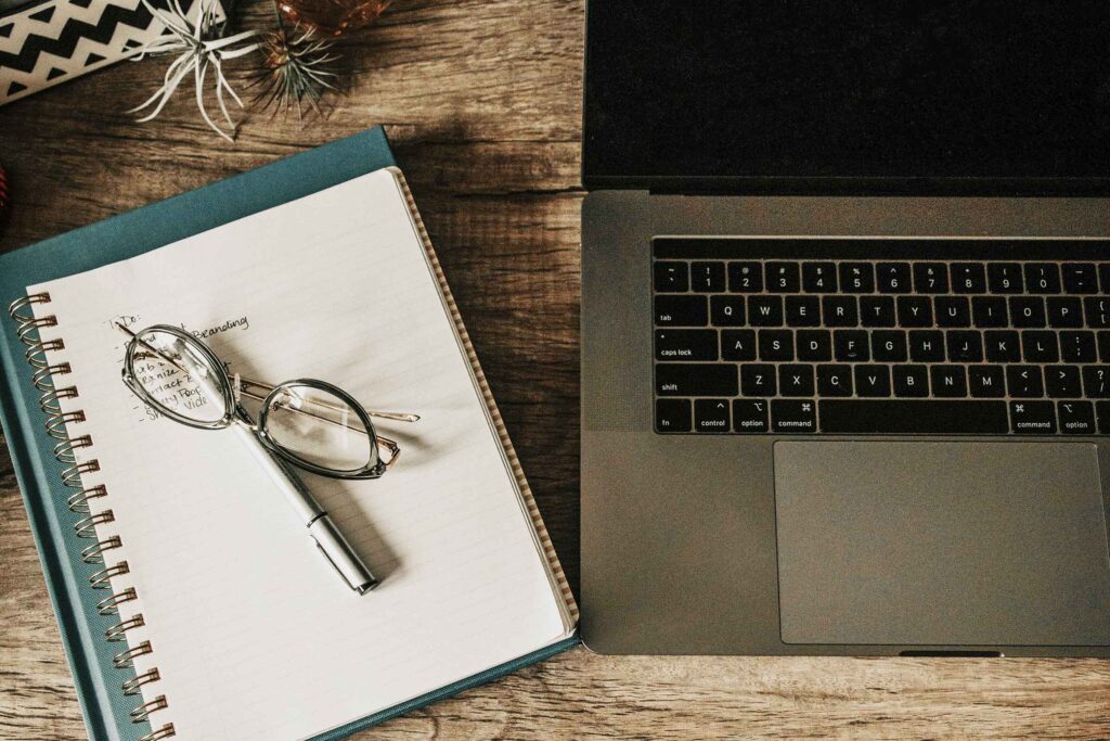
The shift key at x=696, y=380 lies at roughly 0.562 metres from the camera.
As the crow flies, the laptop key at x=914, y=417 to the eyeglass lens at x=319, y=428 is 0.298 metres.
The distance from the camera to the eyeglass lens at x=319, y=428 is 0.553 metres.
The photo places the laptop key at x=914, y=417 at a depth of 0.558 metres.
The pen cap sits 0.530 metres from the camera.
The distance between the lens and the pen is 0.535 metres.
